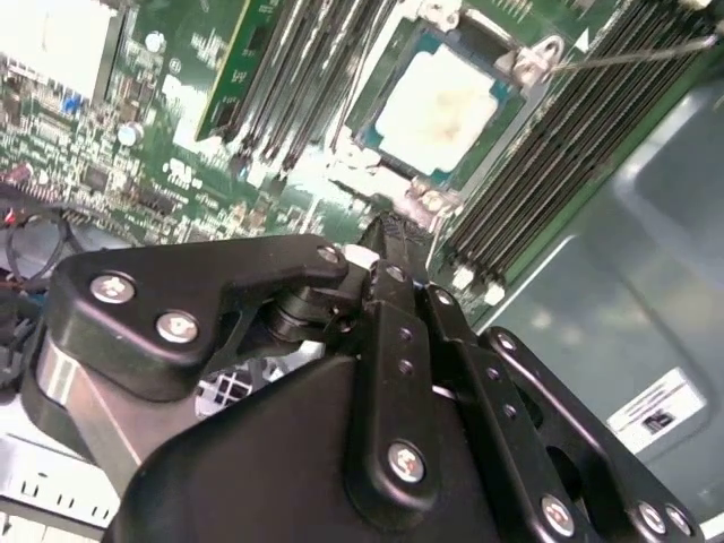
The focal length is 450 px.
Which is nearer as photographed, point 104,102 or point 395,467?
point 395,467

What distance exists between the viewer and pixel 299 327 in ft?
0.361

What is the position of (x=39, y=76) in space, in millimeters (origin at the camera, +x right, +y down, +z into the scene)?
(-146, -88, 201)

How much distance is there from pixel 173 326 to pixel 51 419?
28 mm

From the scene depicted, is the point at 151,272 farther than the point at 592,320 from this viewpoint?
No

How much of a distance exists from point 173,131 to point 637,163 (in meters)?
0.220

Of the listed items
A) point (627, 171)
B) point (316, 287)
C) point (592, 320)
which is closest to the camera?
point (316, 287)

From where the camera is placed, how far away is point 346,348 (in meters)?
0.100

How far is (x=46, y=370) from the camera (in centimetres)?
7.0

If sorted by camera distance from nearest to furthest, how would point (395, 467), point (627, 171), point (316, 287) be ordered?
point (395, 467) < point (316, 287) < point (627, 171)

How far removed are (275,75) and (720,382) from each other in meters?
0.197

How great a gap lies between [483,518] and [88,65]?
0.733 feet

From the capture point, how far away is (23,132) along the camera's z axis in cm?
21.7

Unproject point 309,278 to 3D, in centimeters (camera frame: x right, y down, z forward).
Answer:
(-1.2, 0.2, 10.5)

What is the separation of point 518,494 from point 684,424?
10.3cm

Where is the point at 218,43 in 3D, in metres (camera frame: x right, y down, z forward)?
(-0.061, -0.098, 0.193)

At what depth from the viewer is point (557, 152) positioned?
20.9 centimetres

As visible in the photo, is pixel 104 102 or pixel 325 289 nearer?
pixel 325 289

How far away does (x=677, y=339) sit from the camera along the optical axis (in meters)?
0.150

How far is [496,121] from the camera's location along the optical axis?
20.4 cm

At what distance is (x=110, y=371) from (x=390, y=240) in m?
0.098

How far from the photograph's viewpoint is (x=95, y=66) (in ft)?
0.630

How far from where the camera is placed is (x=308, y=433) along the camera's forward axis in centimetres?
6.7
